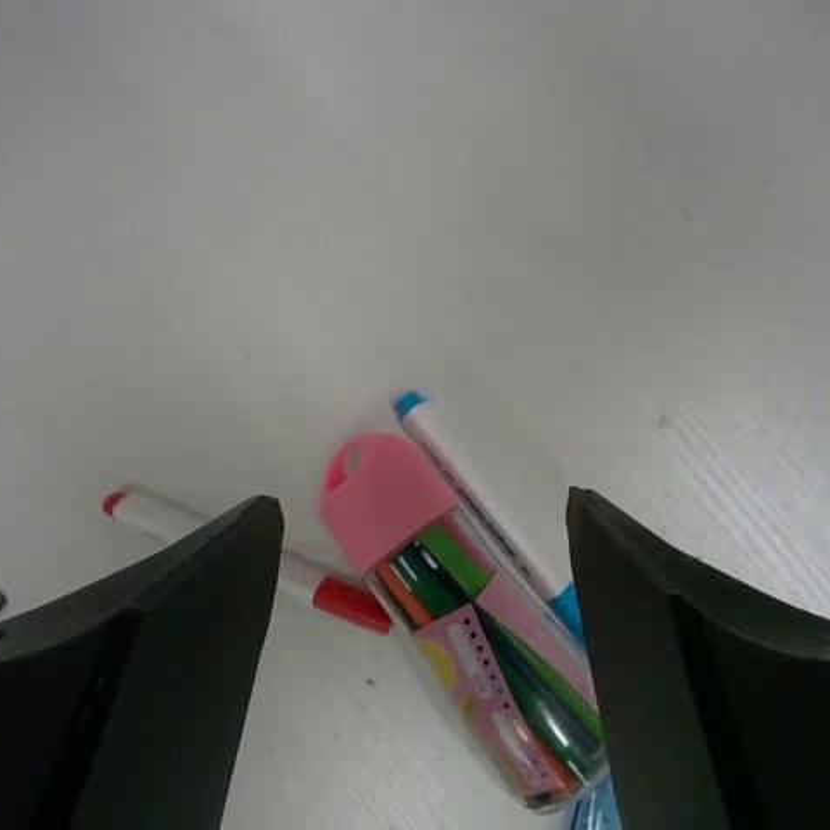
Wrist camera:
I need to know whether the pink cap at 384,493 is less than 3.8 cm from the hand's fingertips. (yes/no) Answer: No
